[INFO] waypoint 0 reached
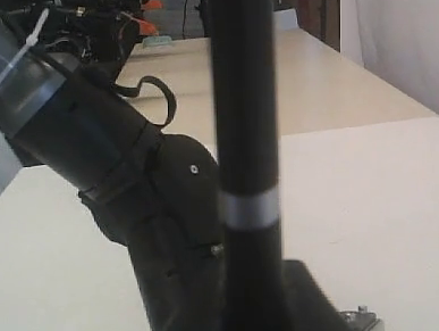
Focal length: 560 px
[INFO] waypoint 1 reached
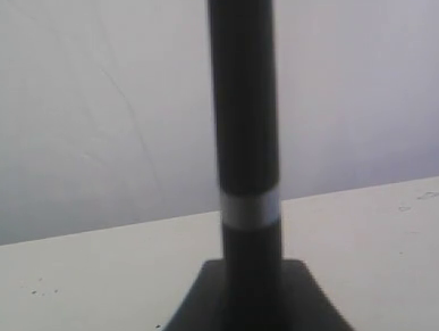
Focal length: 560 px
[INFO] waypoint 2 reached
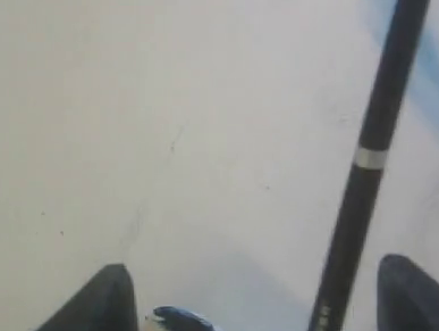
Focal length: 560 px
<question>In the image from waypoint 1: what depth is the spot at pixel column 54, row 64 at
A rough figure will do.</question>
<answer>Around 55 centimeters</answer>
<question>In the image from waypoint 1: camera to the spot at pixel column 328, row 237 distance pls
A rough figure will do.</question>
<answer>Around 48 centimeters</answer>
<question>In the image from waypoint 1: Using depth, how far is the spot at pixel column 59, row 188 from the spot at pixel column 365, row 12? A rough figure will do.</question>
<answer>Around 37 centimeters</answer>
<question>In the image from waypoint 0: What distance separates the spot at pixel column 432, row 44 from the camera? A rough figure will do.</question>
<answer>Around 114 centimeters</answer>
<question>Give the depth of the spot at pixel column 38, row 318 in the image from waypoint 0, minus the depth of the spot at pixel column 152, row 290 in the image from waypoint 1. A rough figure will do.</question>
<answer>8 centimeters</answer>
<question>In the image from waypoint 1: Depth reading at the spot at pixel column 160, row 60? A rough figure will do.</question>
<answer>Around 55 centimeters</answer>
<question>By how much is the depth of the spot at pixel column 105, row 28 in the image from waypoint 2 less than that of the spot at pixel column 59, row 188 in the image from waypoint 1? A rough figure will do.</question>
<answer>33 centimeters</answer>
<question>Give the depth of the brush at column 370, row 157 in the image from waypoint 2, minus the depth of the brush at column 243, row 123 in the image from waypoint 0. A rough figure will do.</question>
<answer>11 centimeters</answer>
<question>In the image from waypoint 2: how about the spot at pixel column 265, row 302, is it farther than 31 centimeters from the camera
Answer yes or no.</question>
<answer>No</answer>
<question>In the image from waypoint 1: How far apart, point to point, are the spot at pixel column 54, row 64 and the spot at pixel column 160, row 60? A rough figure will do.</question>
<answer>Around 10 centimeters</answer>
